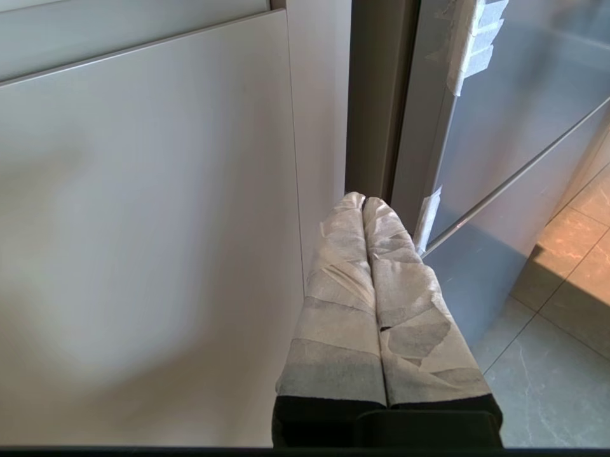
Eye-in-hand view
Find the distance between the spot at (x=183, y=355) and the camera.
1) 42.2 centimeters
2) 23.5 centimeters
1
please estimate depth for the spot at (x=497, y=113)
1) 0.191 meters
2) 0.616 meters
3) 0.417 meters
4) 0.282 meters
3
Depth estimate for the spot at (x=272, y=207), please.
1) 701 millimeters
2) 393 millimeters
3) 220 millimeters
2
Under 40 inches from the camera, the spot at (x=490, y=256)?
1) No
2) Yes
2
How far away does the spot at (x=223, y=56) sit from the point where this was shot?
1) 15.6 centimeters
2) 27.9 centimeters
2
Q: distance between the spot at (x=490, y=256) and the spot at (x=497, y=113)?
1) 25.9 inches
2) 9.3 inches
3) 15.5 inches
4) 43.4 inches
3
